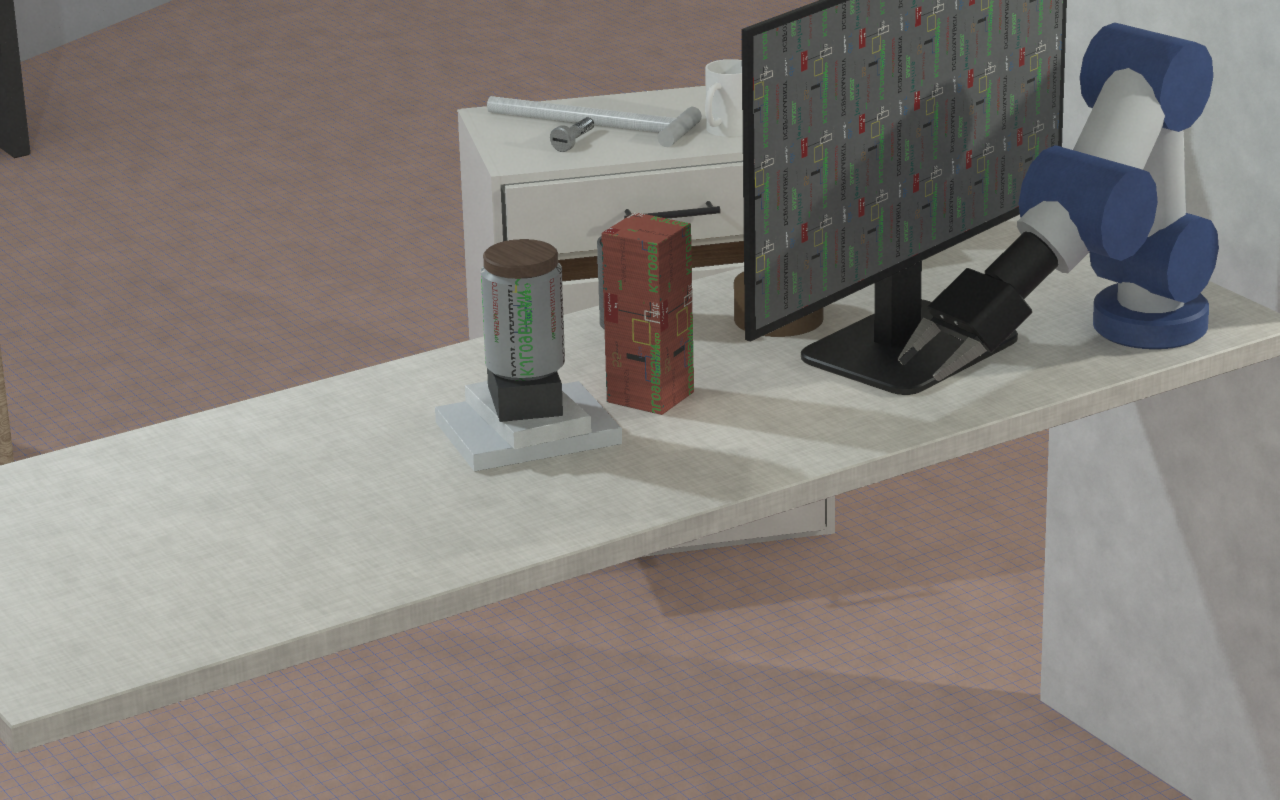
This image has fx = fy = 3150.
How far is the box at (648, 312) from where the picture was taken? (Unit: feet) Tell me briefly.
About 11.3 ft from the camera.
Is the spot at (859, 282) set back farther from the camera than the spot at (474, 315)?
no
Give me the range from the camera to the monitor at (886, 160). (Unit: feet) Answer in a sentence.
It's roughly 11.4 ft from the lens.
